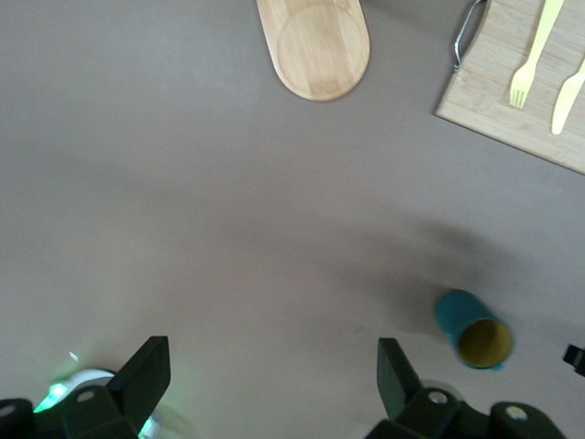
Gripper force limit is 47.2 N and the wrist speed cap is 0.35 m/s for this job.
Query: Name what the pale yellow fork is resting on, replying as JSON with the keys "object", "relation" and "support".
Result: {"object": "pale yellow fork", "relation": "on", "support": "wooden board with a metal handle"}
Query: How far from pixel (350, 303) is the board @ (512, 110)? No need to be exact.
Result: Estimated: 37 cm.
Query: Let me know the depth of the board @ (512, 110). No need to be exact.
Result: 49 cm.
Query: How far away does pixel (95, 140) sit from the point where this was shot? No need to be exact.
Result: It's about 55 cm away.
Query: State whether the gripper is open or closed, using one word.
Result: Open
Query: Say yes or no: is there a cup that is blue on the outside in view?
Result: Yes, there is.
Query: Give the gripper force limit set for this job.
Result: The gripper force limit is 47.2 N.
